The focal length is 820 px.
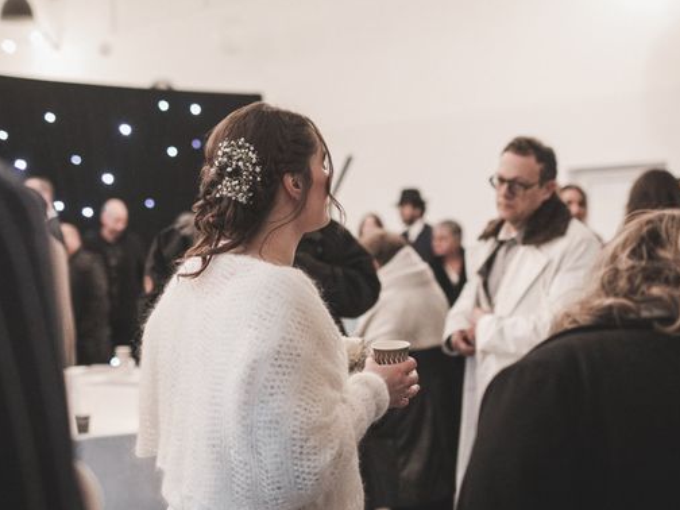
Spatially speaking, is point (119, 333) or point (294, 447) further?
point (119, 333)

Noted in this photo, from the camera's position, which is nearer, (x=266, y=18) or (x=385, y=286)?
(x=385, y=286)

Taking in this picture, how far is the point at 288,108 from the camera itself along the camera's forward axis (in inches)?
65.6

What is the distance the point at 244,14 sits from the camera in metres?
10.2

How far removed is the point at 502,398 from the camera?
1.17 m

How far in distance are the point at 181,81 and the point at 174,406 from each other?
9.78m

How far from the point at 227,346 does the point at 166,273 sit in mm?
1821

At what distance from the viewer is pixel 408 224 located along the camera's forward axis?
714 centimetres

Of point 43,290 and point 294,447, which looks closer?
point 43,290

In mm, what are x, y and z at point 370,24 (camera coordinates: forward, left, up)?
(9091, -337, 2560)

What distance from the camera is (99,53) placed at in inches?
464

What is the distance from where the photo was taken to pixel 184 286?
1.58m

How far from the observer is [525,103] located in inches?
315

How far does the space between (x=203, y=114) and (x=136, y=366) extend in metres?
1.49

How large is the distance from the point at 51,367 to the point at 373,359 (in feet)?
3.64

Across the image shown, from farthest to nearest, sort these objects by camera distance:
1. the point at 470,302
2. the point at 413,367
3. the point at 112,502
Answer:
1. the point at 470,302
2. the point at 112,502
3. the point at 413,367

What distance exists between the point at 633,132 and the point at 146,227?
15.0 feet

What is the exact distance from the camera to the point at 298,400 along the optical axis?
1378 mm

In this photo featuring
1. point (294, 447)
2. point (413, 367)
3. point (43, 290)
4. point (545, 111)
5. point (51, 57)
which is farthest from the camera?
point (51, 57)

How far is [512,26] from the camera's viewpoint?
8.05m

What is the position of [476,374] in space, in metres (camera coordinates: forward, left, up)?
(3.21, -0.54, -0.47)

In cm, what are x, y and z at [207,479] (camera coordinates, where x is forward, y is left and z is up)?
(144, 24, -40)

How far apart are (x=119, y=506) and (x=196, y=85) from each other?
8.66m
